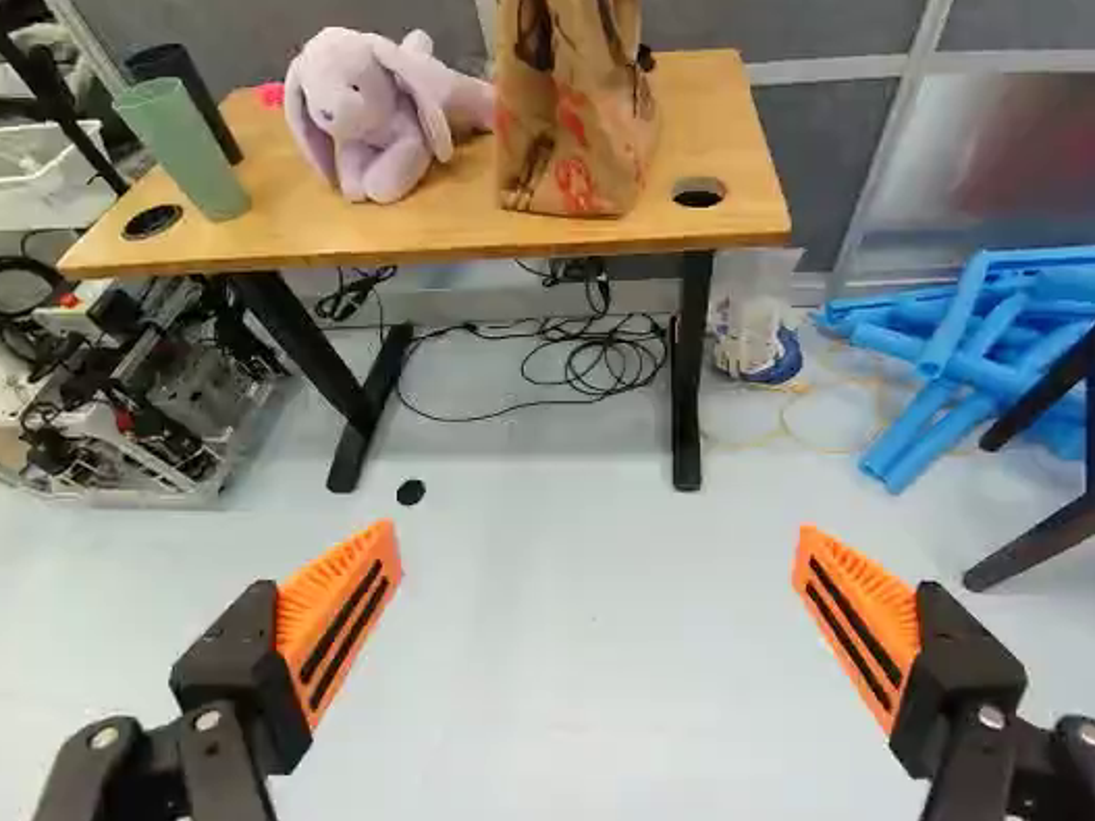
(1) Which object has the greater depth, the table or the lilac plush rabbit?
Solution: The table.
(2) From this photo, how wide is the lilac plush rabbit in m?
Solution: Around 0.244 m.
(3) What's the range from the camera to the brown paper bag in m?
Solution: Around 0.511 m.
